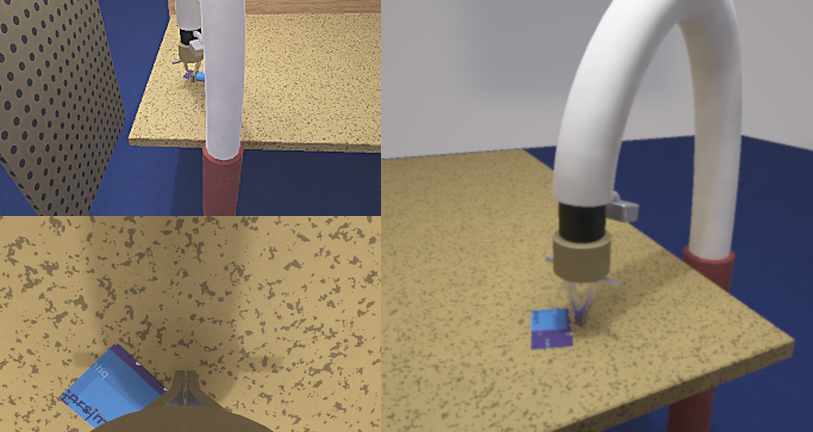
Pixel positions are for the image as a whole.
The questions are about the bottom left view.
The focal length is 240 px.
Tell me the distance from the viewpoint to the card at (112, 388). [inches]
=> 5.9 inches.
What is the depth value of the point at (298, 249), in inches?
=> 5.2 inches.
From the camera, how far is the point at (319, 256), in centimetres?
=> 13.2 centimetres.
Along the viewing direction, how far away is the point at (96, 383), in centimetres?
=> 14.9 centimetres.
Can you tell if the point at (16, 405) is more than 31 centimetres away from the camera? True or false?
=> False.
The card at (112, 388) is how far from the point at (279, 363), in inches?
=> 4.1 inches.
